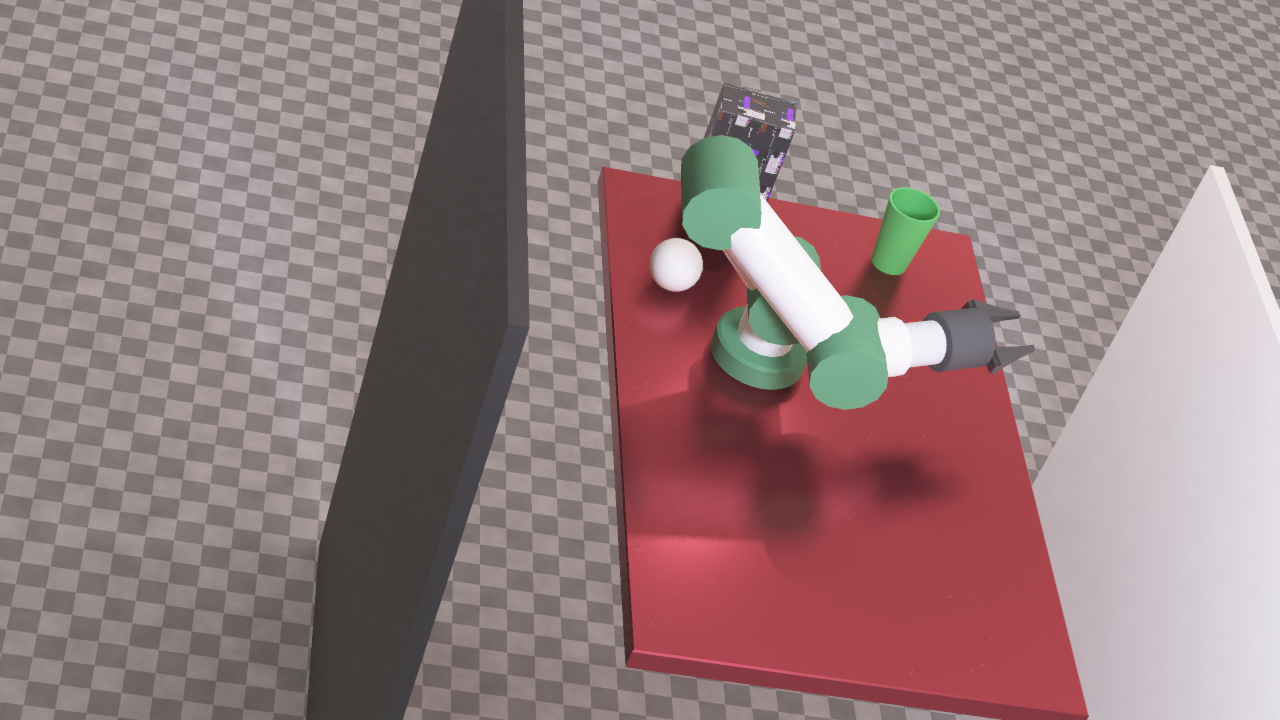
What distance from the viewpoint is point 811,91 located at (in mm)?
4785

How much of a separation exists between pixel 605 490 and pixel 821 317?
1.194 metres

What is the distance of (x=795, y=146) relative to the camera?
4618mm

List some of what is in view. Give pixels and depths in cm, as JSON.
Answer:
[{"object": "ball", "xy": [676, 264], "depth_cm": 278.1}]

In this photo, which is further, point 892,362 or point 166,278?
point 166,278

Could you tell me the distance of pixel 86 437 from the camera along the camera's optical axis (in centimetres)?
350.3

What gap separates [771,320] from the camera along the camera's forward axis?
2672 millimetres

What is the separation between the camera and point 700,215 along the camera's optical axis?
256.5cm

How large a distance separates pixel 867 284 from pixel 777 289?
382 mm

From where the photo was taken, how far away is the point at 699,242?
8.501 ft

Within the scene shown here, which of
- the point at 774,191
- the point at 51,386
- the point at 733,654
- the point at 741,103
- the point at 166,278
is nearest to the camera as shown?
the point at 733,654

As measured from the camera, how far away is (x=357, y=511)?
3.011 m

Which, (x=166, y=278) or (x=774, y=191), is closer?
(x=166, y=278)

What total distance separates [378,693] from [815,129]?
2.443 meters

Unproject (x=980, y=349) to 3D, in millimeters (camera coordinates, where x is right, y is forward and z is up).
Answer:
(407, 2682, 13)

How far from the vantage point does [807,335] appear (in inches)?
102.64

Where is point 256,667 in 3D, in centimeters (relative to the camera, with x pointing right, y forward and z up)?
(-55.7, 326.5, -44.7)

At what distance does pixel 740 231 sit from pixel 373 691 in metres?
0.669
